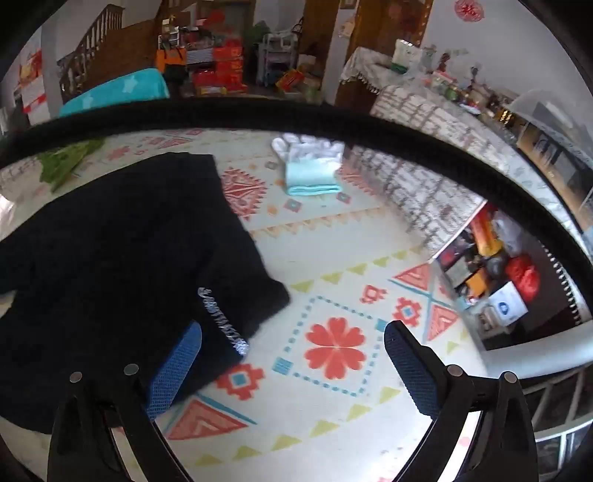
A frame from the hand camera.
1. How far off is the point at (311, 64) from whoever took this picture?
2616 mm.
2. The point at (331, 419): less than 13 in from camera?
Yes.
